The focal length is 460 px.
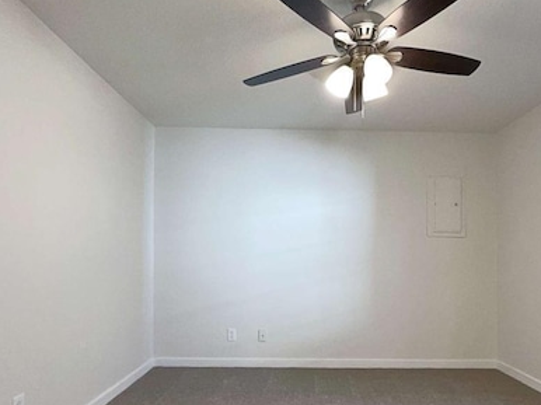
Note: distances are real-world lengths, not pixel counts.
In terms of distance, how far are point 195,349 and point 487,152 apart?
11.7 feet

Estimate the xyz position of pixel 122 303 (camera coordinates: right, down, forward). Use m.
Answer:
(-1.20, 0.83, 3.86)

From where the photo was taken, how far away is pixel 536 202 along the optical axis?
3831 mm

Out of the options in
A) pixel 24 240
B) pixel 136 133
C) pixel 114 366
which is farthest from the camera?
pixel 136 133

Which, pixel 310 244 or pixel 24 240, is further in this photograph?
pixel 310 244

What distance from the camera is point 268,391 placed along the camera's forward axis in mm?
3701

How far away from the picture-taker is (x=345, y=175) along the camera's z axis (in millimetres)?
4713

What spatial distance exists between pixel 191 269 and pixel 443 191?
2.67m

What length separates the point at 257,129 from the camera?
475 cm

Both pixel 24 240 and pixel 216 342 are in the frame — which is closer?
pixel 24 240

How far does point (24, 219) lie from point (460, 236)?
3.84m

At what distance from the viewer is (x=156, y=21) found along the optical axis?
2633 mm

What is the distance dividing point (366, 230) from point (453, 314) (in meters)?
1.22

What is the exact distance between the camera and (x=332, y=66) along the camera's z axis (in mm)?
2789

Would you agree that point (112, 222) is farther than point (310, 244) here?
No

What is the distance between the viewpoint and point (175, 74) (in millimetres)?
3388

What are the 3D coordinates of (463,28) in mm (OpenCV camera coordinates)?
(1067, -955, 2554)

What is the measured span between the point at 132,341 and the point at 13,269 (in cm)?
189

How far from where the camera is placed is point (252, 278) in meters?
4.64

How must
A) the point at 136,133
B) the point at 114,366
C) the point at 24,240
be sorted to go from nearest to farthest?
1. the point at 24,240
2. the point at 114,366
3. the point at 136,133

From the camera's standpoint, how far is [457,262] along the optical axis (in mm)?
4575

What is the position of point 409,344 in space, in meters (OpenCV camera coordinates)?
(1.41, 1.43, 4.51)

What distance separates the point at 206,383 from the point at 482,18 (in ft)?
11.1
